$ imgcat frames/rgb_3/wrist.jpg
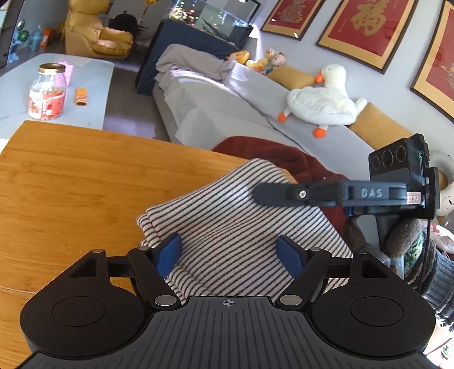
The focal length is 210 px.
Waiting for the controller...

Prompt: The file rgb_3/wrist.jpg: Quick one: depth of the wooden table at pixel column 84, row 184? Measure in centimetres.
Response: 20.1 cm

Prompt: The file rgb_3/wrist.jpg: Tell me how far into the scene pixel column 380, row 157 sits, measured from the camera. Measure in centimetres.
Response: 20.8 cm

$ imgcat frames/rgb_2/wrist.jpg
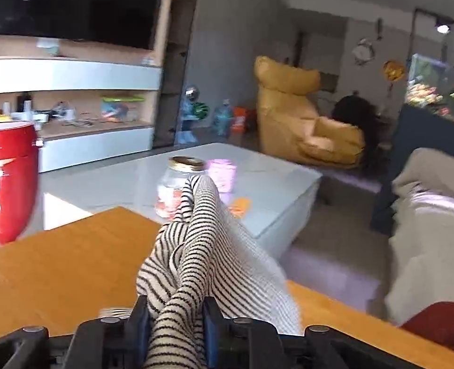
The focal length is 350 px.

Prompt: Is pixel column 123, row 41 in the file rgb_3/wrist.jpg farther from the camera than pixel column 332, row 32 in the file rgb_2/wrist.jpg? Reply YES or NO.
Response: NO

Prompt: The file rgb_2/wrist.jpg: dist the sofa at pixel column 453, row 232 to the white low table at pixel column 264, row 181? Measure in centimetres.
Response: 76.1 cm

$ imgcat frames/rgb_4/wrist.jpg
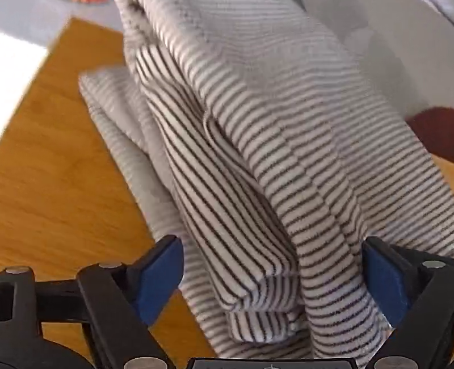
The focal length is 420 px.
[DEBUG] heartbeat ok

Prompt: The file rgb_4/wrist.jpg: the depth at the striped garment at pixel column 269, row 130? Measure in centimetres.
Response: 14.4 cm

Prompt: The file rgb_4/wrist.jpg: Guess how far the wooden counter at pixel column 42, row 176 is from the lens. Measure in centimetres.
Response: 19.1 cm

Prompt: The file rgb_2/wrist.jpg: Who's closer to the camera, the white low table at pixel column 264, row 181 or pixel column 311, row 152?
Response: the white low table at pixel column 264, row 181

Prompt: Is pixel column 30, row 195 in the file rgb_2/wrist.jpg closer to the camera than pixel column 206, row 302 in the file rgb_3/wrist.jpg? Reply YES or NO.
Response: NO

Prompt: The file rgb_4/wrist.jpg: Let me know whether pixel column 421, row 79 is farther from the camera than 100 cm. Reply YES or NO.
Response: NO

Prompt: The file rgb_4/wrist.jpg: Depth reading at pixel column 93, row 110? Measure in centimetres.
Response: 22.2 cm

